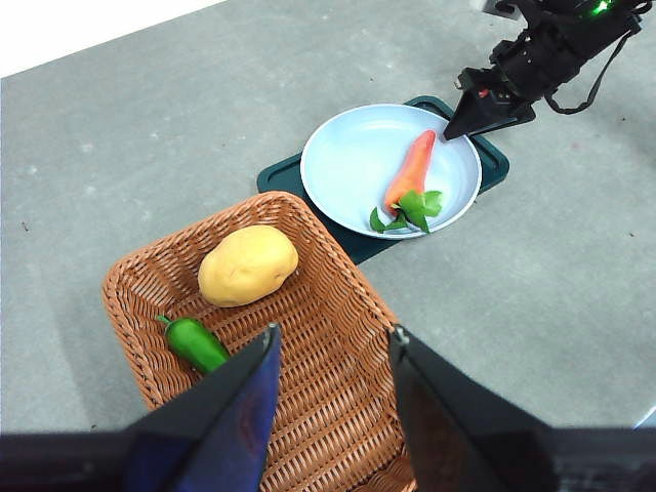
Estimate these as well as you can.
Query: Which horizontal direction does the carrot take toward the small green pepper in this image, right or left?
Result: Left.
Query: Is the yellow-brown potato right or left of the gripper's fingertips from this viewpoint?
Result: Left.
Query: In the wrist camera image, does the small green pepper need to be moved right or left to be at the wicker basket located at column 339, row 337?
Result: Right.
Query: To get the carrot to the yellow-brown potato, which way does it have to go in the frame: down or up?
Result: Down.
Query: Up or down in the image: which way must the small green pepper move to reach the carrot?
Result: Up.
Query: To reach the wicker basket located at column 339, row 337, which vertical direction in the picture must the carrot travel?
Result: Down.
